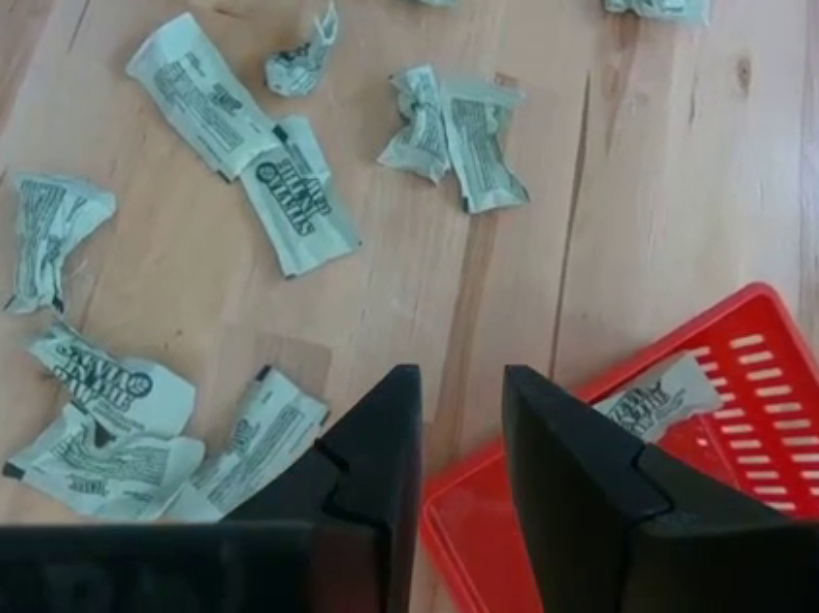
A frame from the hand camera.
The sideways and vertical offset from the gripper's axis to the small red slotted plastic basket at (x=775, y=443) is 12.9 centimetres right and 8.6 centimetres down.
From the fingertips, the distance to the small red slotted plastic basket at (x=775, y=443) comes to 19.1 centimetres.
